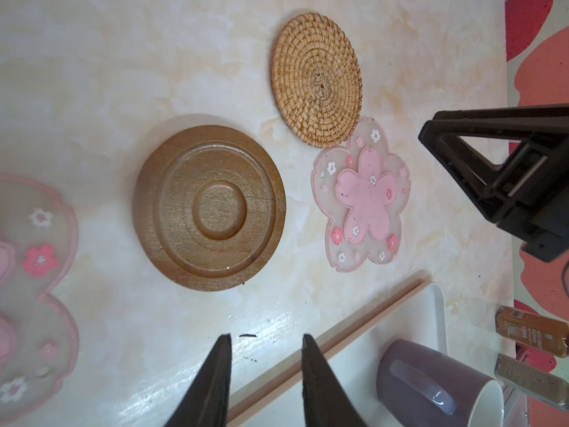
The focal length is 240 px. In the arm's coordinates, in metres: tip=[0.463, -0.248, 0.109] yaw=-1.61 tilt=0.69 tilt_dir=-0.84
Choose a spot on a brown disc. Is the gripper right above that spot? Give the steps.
Brown disc: pixel (208, 206)
Going straight down, the gripper lands at: (207, 286)
Offset right in the picture ≈ 0.002 m
Offset up in the picture ≈ 0.052 m
Picture right, in the arm's axes = (cos(yaw), sin(yaw)) = (cos(-1.61), sin(-1.61)) = (-0.039, -0.999)
Picture up, in the arm's axes = (-sin(yaw), cos(yaw)) = (0.999, -0.039)
Move = offset right × picture right + offset up × picture up = 0.002 × (-0.039, -0.999) + 0.052 × (0.999, -0.039) = (0.052, -0.004) m
Target = tip + move = (0.463, -0.248) + (0.052, -0.004) = (0.515, -0.252) m
Length of the move = √(0.052² + (-0.004)²) = 0.052 m
Lined up (within 0.02 m)? 0.052 ≥ 0.02, so no
